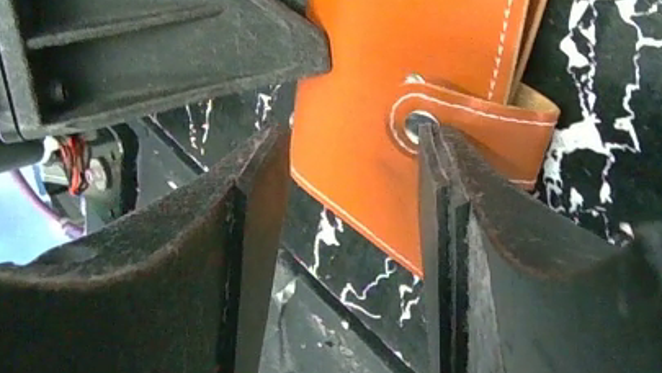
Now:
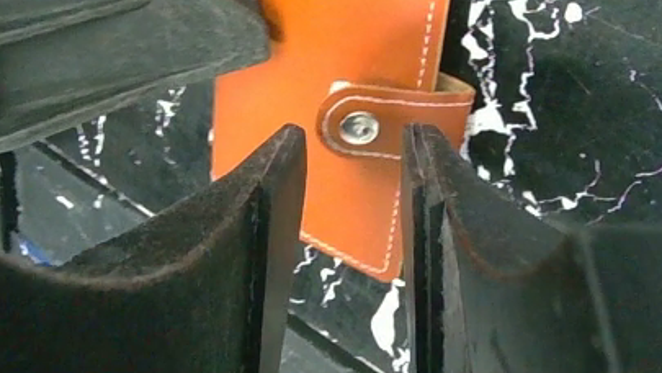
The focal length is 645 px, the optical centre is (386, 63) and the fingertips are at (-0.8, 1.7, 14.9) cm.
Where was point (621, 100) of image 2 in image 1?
out of view
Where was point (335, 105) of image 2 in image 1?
[399, 101]
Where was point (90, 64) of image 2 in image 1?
[169, 62]
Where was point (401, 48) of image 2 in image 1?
[475, 47]
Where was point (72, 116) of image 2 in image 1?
[147, 106]
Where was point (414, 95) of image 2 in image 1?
[484, 105]
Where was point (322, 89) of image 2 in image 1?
[394, 86]
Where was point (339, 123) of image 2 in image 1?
[403, 121]
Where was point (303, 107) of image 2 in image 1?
[374, 104]
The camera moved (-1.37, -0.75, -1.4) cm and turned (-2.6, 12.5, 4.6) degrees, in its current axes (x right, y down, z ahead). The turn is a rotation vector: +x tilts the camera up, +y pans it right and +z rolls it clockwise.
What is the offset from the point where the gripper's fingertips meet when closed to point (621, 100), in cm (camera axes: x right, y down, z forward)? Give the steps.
Same point in image 1: out of view, so can't triangulate
Estimated depth ≈ 15.6 cm
Right of the camera = (x − centre x) × depth ÷ focal length = (621 − 386) × 15.6 ÷ 645 = 5.7 cm
Down from the camera = (y − centre y) × depth ÷ focal length = (100 − 63) × 15.6 ÷ 645 = 0.9 cm
From the fingertips = (right, down, depth) − fingertips = (5.7, 0.9, 15.6) − (-0.8, 1.7, 14.9) = (6.5, -0.8, 0.7) cm
Between the fingers? no
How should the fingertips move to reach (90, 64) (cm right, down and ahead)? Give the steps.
Same point in image 1: (169, 62)
Lens distortion: small
Corrected for the turn = (169, 62) rotated by (2.6, -12.5, -4.6) degrees = (-4, 56)
Disparity in x = -4 − 90 = -94 px
Pixels from centre = -4 − 386 = -390 px
Depth = (focal length × move right − pixels from centre × move ahead) ÷ disparity = (645 × (-1.37) − (-390) × (-1.4)) ÷ (-94) = (-883.65 − 546) ÷ (-94) = -1429.65 ÷ (-94) = 15.2 cm
Right of the camera = (x − centre x) × depth ÷ focal length = (90 − 386) × 15.2 ÷ 645 = -7.0 cm
Down from the camera = (y − centre y) × depth ÷ focal length = (64 − 63) × 15.2 ÷ 645 = 0.0 cm
From the fingertips = (right, down, depth) − fingertips = (-7.0, 0.0, 15.2) − (-0.8, 1.7, 14.9) = (-6.2, -1.7, 0.3) cm
Between the fingers? no
